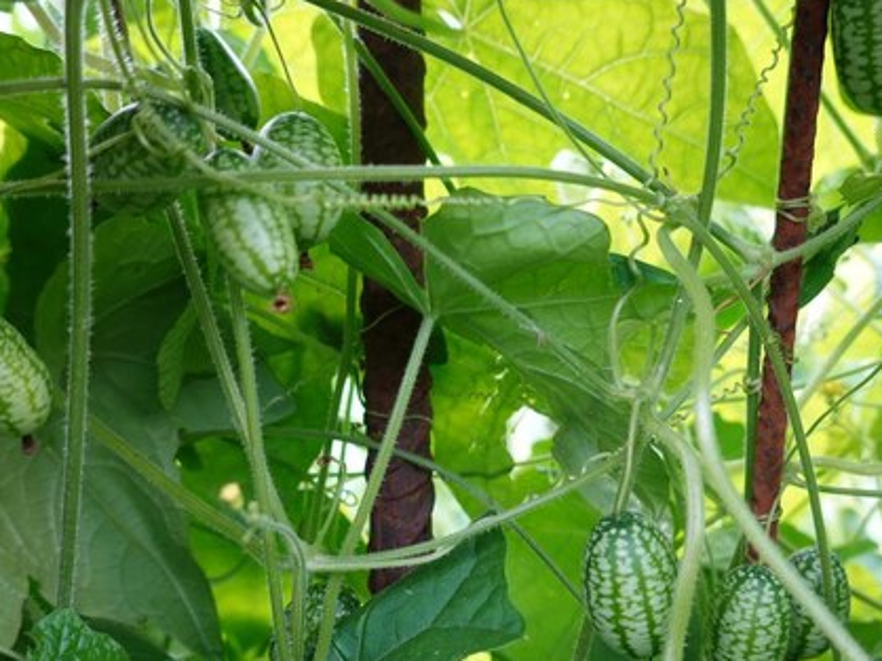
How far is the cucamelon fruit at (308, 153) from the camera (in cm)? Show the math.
Opposite edges: (273, 116), (332, 230)
Actual size ~ 2.6 cm
Apparent size = sqrt((332 - 273)**2 + (230 - 116)**2) = 128 px
Focal length ~ 1780 px
Depth = focal length * actual size / apparent size = 1780 * 2.6 / 128 = 36.2 cm
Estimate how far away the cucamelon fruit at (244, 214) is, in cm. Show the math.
Opposite edges: (207, 159), (289, 286)
Actual size ~ 2.9 cm
Apparent size = sqrt((289 - 207)**2 + (286 - 159)**2) = 151 px
Depth = focal length * actual size / apparent size = 1780 * 2.9 / 151 = 34.2 cm
